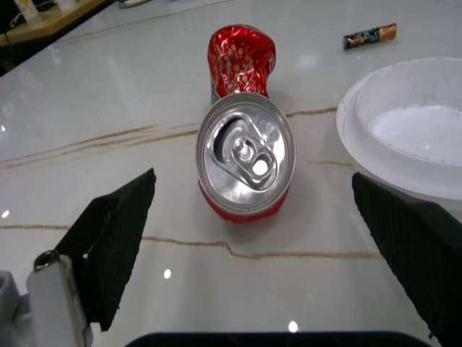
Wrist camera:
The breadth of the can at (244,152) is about 5.2 centimetres.
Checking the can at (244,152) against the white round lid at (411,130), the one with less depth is the can.
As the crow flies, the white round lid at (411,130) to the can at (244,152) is 10.9 centimetres.
